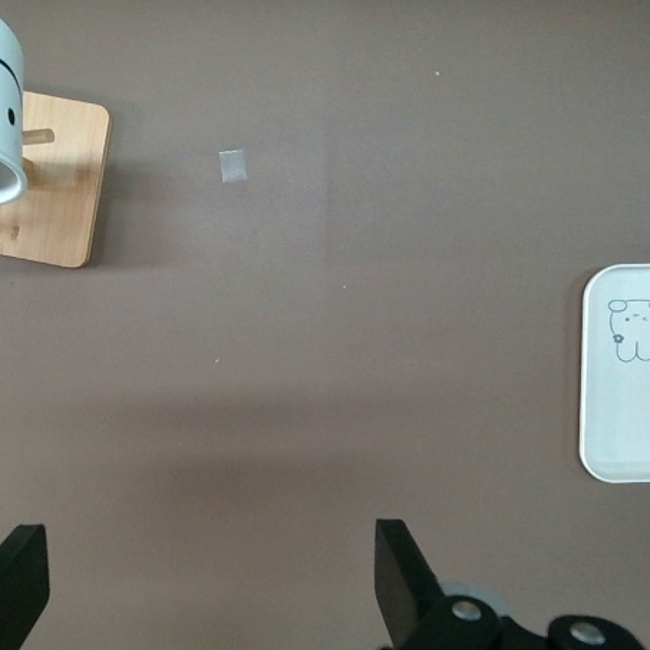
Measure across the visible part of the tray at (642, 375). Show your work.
True size ≈ 21.9 cm
Opposite edges: (642, 264), (642, 481)
Apparent size = 481 - 264 = 217 px
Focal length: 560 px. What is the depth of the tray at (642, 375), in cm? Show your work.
Depth = focal length * true size / apparent size = 560 * 21.9 / 217 = 56.5 cm
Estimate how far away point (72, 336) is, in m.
0.563
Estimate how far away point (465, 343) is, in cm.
55.6
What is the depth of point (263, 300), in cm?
55.6
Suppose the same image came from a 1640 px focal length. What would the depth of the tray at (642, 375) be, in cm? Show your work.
Depth = focal length * true size / apparent size = 1640 * 21.9 / 217 = 165.5 cm
